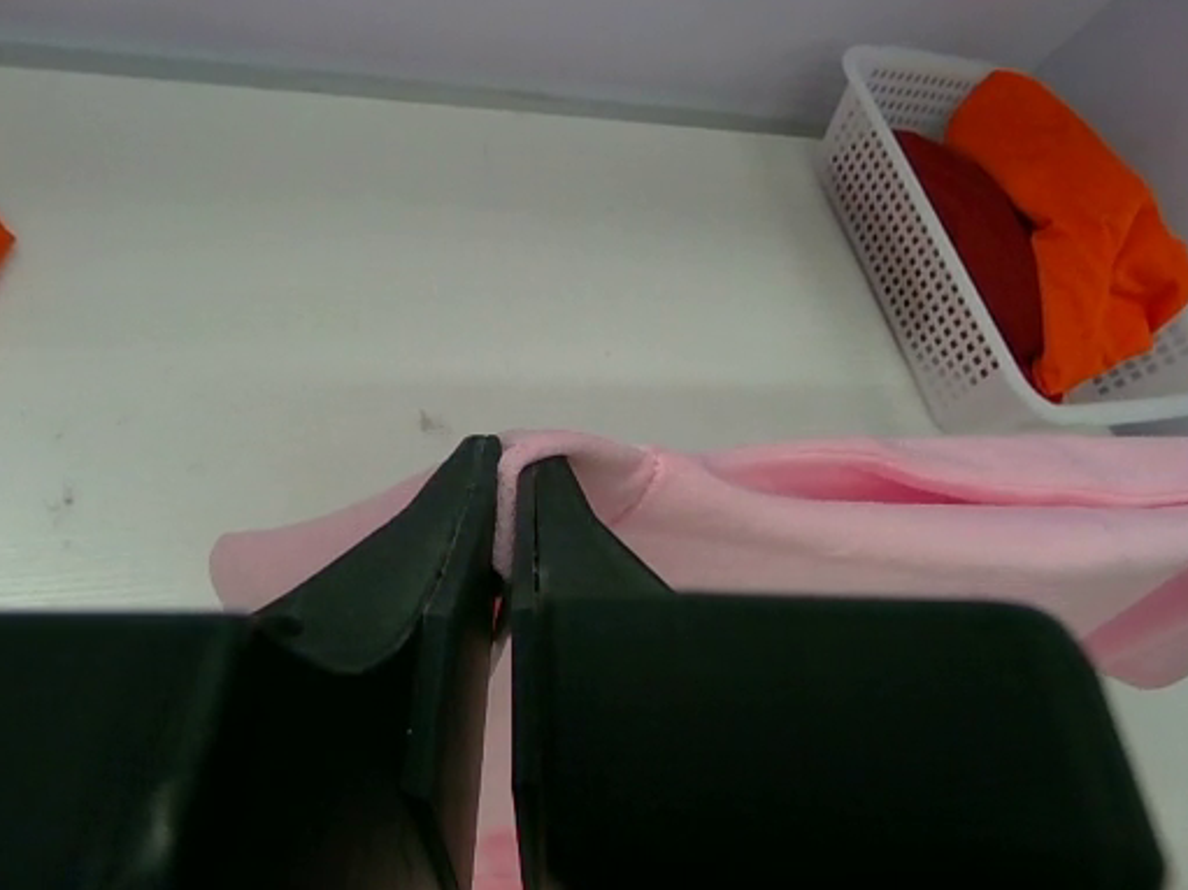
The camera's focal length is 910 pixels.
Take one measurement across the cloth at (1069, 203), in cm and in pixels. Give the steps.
Physical size ≈ 26.4 cm
Edges: (1021, 75), (1127, 358)
Apparent size = √((1127 − 1021)² + (358 − 75)²) = 302 px
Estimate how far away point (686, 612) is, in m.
0.035
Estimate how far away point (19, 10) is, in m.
0.547
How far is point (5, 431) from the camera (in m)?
0.438
